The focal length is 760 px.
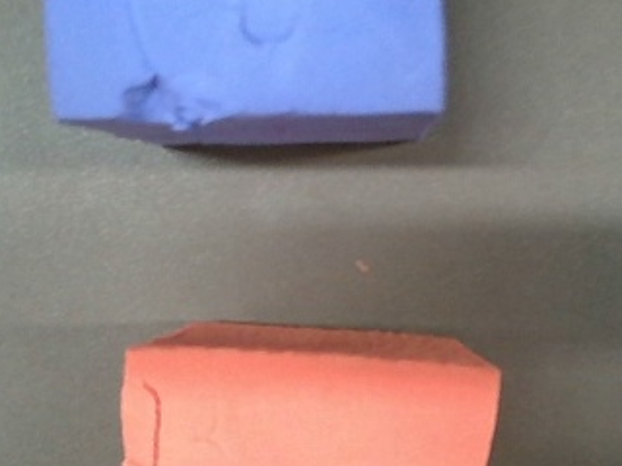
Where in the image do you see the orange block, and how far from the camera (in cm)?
(310,451), 11.5 cm

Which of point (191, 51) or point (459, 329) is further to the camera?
point (459, 329)

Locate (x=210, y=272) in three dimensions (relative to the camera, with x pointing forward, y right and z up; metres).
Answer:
(0.179, -0.023, -0.010)

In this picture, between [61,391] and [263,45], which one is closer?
[263,45]

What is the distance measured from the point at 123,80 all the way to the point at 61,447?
10.6 cm

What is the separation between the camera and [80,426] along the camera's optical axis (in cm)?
18.4

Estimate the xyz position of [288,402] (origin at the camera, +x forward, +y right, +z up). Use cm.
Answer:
(11.4, -0.3, -2.6)

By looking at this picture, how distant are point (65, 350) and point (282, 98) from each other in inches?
3.89

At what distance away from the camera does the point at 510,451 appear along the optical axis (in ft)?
0.57

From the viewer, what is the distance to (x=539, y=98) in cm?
17.1

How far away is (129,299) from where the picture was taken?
181 millimetres

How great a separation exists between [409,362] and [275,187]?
7.1cm

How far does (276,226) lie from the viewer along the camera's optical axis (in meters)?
0.18

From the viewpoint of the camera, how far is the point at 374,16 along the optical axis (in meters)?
0.12

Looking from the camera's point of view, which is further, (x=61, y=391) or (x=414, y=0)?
(x=61, y=391)

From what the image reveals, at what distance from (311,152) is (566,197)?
0.06 meters

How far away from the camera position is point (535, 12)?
0.557 ft

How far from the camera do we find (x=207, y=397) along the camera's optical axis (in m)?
0.11
